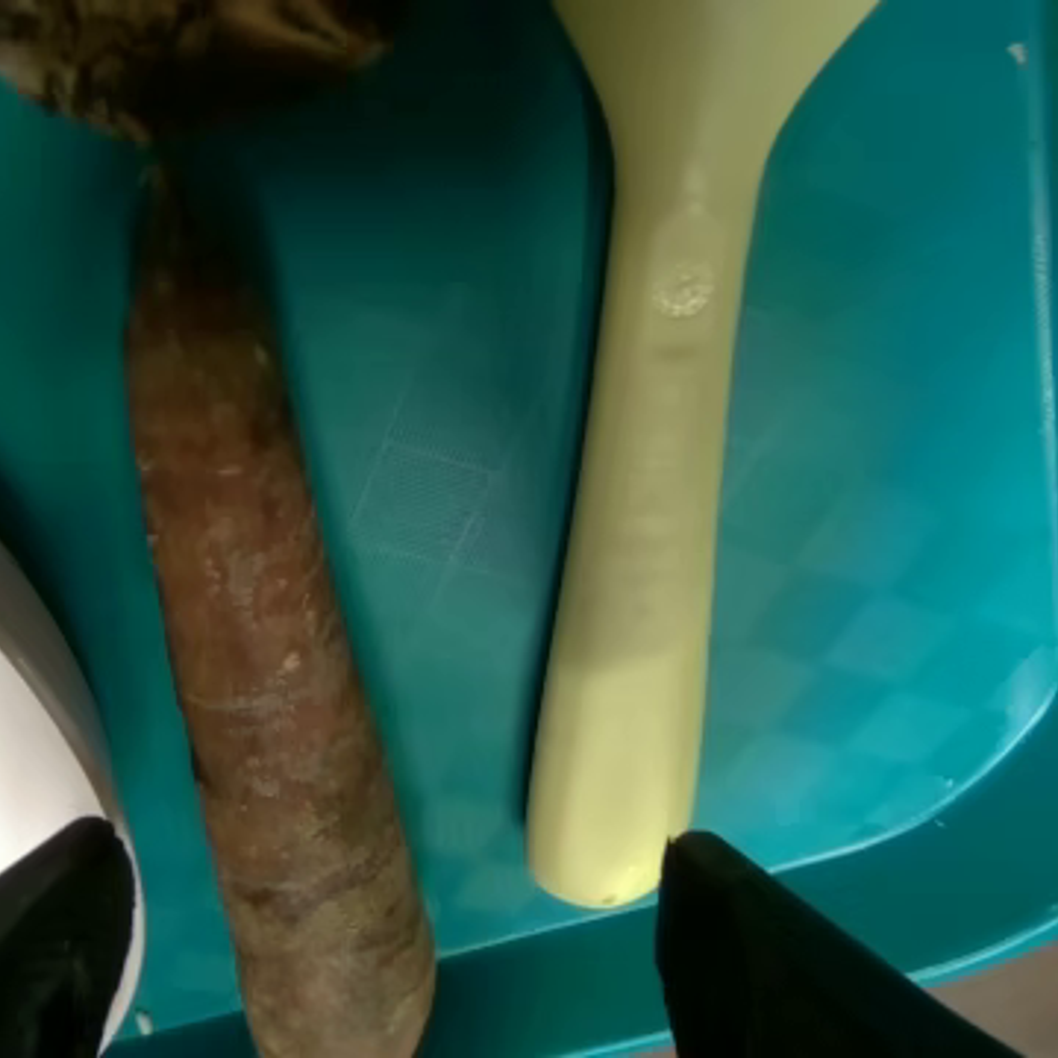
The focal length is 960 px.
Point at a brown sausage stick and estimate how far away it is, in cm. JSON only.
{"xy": [324, 912], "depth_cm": 10.9}
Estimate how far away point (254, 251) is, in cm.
8.7
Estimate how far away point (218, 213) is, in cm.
8.5
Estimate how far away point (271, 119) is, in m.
0.08
